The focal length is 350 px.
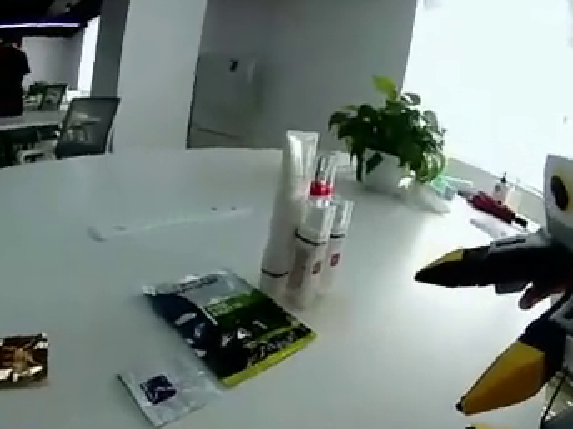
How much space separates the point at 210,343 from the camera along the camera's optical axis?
0.298 metres

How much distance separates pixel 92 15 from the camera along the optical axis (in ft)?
16.204

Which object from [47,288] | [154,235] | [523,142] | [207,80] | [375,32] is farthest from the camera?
[207,80]

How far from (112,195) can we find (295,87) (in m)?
2.672

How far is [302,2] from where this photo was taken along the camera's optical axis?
2.857 meters

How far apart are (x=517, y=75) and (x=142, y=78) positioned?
282.4cm

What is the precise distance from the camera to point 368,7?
249.4cm

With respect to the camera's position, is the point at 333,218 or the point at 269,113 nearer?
the point at 333,218

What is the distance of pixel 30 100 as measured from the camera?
3.420m

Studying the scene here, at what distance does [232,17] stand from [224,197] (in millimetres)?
3418

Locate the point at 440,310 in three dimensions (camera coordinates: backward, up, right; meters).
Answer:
(-0.446, -0.125, 0.219)

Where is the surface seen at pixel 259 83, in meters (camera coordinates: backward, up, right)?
(-3.264, 1.284, -0.244)

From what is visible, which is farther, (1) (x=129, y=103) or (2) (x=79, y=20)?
(2) (x=79, y=20)

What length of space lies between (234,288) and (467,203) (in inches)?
51.32

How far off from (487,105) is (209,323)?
2.516 metres

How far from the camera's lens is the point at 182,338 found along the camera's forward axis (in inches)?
11.74

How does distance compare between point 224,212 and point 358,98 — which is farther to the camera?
point 358,98

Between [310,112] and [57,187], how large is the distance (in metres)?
2.568

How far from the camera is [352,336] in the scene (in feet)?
1.163

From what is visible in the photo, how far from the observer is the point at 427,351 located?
1.155 ft

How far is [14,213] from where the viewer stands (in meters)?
0.485

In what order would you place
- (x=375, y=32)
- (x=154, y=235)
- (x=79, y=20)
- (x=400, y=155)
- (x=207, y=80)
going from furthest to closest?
(x=79, y=20) > (x=207, y=80) > (x=375, y=32) > (x=400, y=155) > (x=154, y=235)

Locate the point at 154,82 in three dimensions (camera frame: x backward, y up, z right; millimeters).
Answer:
(-2668, 1151, -1069)
